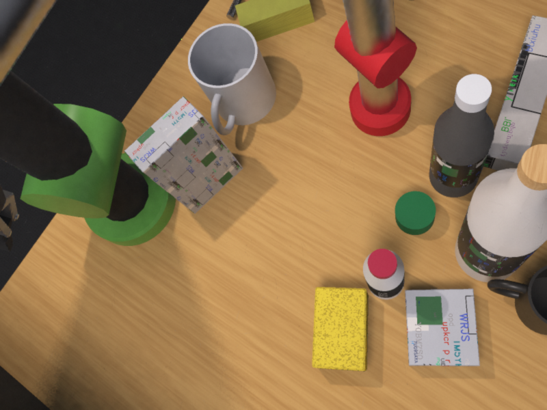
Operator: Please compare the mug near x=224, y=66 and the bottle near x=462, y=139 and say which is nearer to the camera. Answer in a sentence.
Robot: The mug near x=224, y=66 and the bottle near x=462, y=139 differ in depth, and the closer of them is the bottle.
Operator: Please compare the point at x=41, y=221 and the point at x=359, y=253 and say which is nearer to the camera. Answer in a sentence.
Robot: The point at x=41, y=221 and the point at x=359, y=253 differ in depth, and the closer of them is the point at x=359, y=253.
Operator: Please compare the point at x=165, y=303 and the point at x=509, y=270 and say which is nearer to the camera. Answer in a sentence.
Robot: The point at x=165, y=303 and the point at x=509, y=270 differ in depth, and the closer of them is the point at x=509, y=270.
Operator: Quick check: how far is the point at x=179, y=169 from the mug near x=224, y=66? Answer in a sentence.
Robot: The 3D distance between the point at x=179, y=169 and the mug near x=224, y=66 comes to 209 mm.
